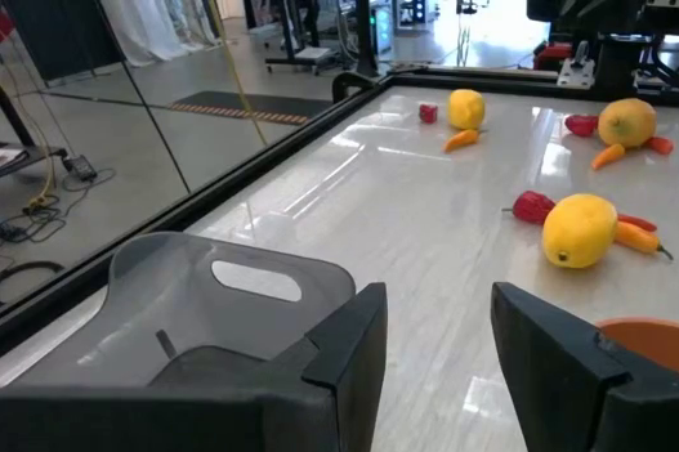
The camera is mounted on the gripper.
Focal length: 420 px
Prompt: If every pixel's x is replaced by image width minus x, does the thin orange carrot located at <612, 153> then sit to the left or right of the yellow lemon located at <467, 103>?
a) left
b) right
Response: a

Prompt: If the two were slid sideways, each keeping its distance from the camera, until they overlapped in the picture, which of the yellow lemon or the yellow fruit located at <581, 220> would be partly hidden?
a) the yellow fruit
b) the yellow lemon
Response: b

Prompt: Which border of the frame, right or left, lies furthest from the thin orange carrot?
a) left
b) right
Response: a

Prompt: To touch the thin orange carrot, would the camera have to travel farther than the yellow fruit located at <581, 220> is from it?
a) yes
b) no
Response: a

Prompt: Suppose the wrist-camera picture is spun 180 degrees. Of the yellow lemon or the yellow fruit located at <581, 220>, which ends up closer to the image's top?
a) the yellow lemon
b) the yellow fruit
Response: b

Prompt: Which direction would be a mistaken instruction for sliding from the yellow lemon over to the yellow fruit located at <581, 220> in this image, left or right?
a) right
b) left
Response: b

